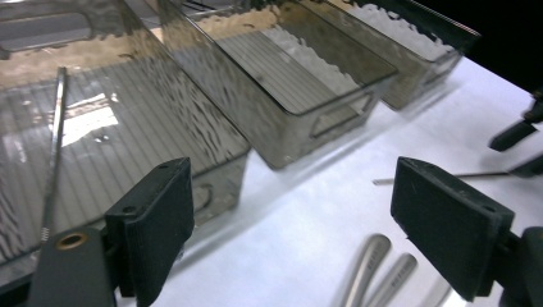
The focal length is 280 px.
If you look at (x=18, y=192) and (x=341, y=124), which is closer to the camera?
(x=18, y=192)

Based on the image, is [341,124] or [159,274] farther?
[341,124]

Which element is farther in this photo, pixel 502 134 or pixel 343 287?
pixel 502 134

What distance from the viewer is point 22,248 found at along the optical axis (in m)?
0.190

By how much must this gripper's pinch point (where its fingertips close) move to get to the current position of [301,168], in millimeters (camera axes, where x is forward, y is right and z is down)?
(168, 21, 7)

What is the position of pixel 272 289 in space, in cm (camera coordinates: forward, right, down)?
(20.5, 0.0, 10.1)

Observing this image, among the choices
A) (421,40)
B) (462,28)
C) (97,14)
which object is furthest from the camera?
(421,40)

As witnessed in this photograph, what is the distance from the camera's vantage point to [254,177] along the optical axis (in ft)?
0.872

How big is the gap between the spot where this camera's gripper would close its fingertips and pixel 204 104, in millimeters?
138

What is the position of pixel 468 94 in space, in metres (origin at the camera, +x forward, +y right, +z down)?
(0.428, 0.305, -0.093)

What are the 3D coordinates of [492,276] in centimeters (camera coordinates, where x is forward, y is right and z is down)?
(6.6, 5.3, 3.0)

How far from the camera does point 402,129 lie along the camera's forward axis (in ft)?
1.138

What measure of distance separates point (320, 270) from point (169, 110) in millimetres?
218

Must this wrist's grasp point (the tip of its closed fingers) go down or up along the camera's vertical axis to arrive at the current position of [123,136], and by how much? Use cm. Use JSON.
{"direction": "up", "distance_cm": 2.5}

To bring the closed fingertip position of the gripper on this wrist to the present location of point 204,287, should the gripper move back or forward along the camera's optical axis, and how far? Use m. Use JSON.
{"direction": "forward", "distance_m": 0.085}

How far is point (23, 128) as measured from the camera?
10.03 inches

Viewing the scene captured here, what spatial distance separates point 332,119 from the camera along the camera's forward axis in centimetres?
28.0

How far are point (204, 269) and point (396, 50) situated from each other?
317mm

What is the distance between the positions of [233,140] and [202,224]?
0.075 metres

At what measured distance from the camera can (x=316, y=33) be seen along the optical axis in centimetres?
35.4

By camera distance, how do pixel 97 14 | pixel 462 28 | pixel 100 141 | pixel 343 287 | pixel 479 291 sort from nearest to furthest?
pixel 479 291, pixel 343 287, pixel 100 141, pixel 97 14, pixel 462 28

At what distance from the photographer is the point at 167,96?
296mm

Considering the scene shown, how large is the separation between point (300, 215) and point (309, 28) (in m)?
0.246

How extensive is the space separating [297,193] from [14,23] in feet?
1.045

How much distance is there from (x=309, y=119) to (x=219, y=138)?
7.6cm

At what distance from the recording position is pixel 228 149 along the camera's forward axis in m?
0.221

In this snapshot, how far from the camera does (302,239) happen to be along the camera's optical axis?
0.234 metres
